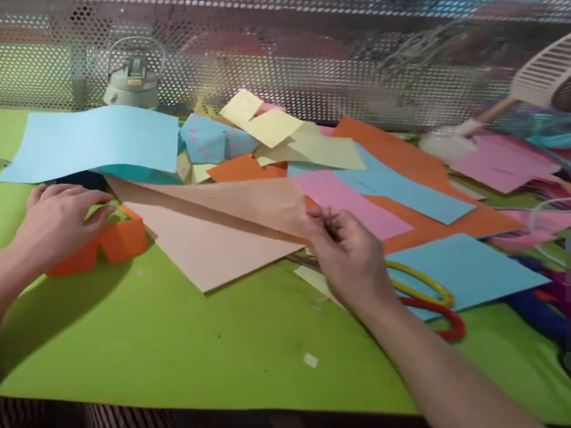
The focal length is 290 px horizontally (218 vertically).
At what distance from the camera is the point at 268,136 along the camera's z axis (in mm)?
485

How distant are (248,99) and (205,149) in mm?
122

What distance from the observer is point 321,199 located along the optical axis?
547 mm

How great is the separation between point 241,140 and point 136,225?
0.892 feet

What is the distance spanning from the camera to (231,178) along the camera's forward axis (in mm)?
497

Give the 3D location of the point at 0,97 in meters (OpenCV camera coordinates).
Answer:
(-0.591, -0.344, 0.423)

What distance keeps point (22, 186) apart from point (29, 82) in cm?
52.1

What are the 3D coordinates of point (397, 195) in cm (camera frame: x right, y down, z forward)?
(15.7, -4.5, 62.6)

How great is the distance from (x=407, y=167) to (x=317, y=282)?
376 mm

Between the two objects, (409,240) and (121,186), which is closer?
(121,186)

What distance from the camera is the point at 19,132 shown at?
0.377 metres

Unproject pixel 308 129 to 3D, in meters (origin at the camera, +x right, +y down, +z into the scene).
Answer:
(0.049, -0.206, 0.620)

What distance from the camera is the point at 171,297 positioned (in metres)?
0.331

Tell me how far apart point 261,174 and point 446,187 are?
32.4 cm

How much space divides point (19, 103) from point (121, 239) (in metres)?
0.527

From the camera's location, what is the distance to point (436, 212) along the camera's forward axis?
2.060ft

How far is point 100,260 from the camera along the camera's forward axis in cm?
30.0

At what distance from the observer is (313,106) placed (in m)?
0.871

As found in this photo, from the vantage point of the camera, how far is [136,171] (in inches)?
15.02
